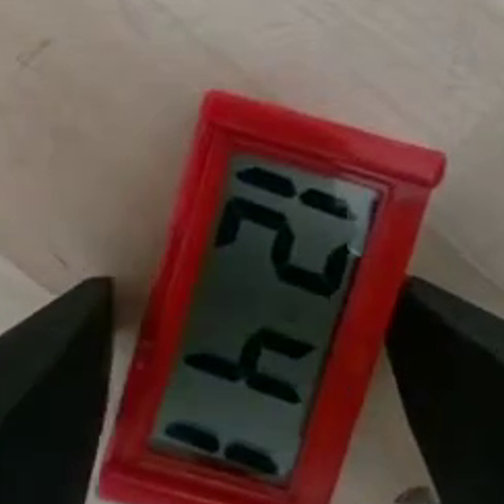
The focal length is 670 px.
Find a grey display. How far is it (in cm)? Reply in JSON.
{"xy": [292, 213], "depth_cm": 9.0}
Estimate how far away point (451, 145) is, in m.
0.101
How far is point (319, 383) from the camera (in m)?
0.092
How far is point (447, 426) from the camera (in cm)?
8.6
